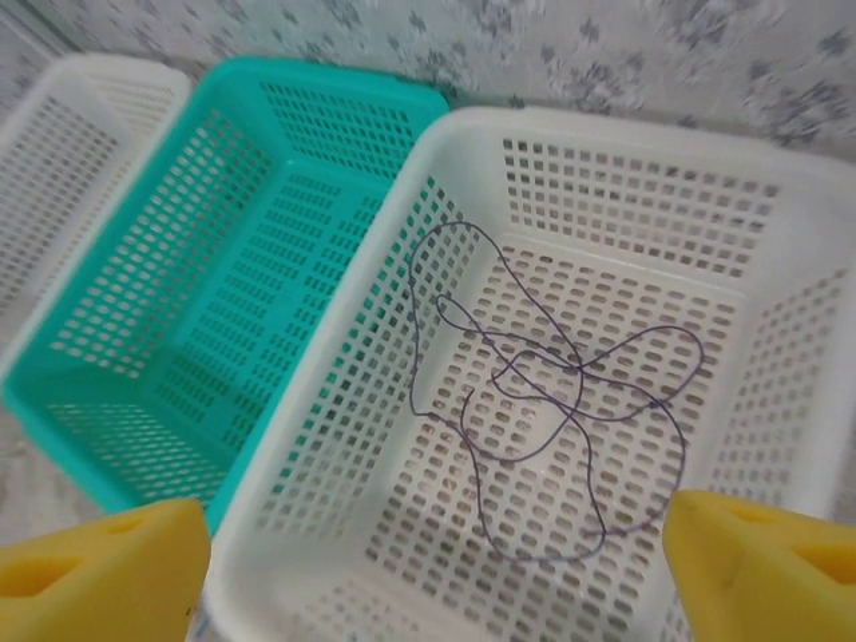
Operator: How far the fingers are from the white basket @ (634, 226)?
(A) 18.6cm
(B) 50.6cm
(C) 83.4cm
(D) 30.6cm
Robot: (D) 30.6cm
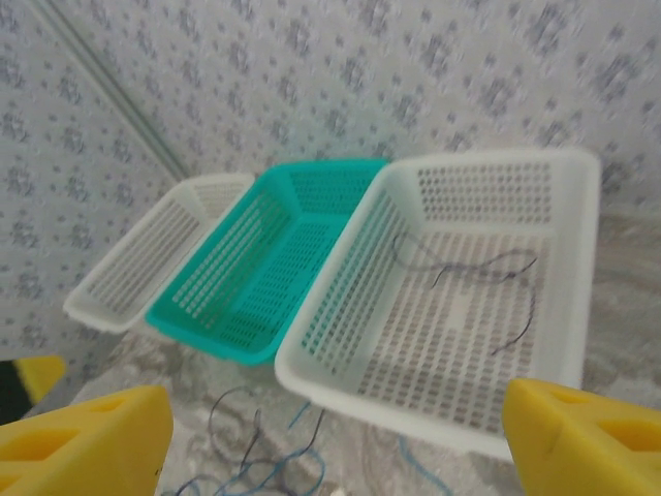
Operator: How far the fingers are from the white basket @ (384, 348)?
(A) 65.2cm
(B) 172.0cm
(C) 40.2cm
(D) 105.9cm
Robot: (C) 40.2cm
